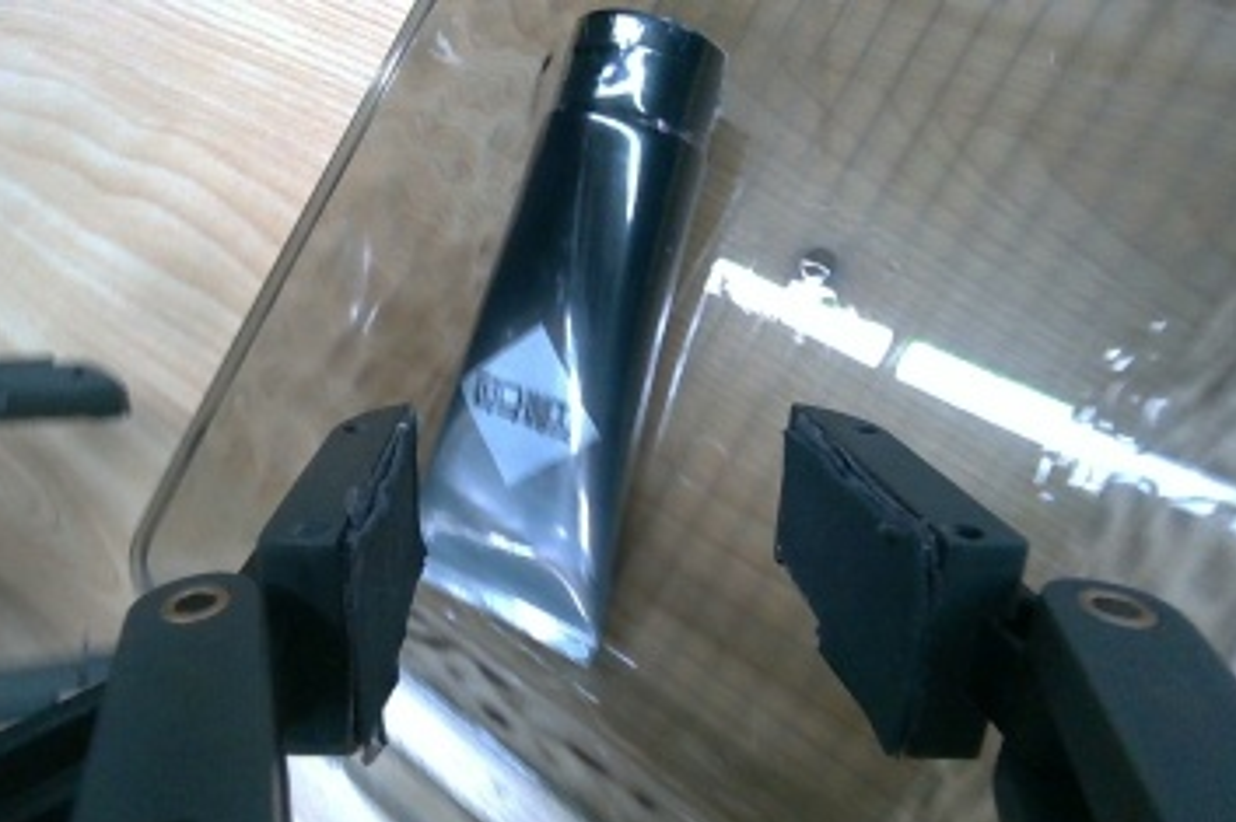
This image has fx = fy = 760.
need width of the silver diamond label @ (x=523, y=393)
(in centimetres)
Just about 2.5 centimetres.
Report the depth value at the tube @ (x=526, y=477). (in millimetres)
About 177 millimetres from the camera.
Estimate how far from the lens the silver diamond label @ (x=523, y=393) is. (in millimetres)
The depth is 176 millimetres.
